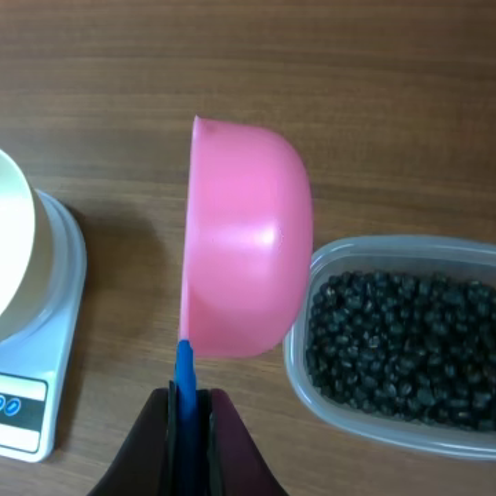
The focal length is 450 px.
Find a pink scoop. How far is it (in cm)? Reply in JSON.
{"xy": [248, 207], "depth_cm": 10.6}
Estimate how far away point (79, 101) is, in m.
0.448
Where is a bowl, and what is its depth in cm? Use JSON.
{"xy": [420, 255], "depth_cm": 27.4}
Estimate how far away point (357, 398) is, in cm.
27.5
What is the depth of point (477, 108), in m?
0.363
